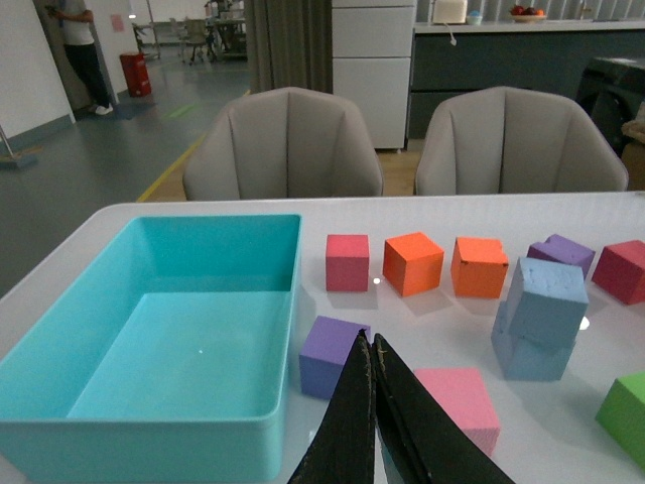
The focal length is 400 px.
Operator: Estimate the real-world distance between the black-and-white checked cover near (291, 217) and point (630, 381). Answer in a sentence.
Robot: The camera can't see the black-and-white checked cover from here.
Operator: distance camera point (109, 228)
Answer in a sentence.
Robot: It's about 75.5 cm away.
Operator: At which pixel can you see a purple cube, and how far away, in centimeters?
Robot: (331, 354), 38.7 cm
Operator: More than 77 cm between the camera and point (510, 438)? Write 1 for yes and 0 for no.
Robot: 0
